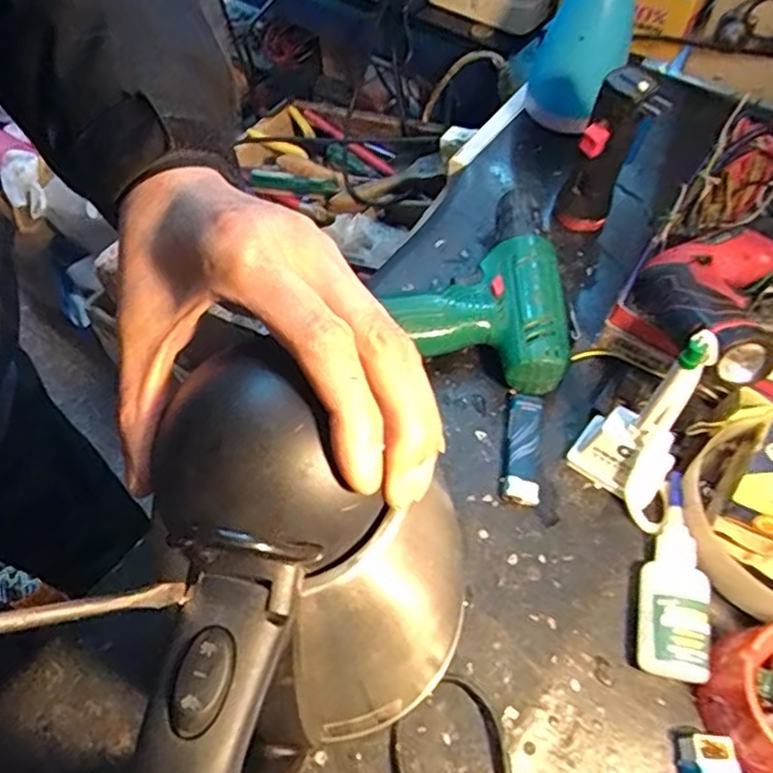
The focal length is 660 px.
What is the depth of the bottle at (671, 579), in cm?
41.2
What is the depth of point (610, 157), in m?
0.508
